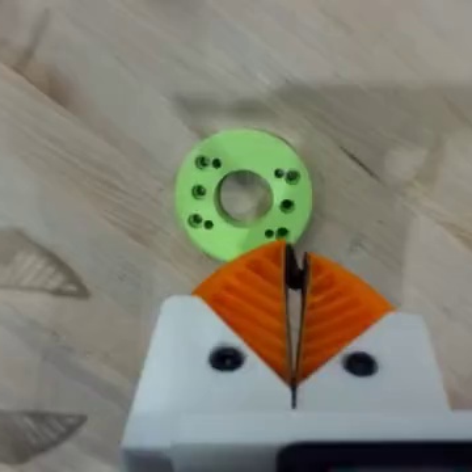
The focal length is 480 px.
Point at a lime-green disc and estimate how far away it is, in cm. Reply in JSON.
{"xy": [241, 150], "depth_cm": 30.5}
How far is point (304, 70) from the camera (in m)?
0.316
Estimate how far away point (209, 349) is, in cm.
13.8
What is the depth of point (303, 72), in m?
0.316
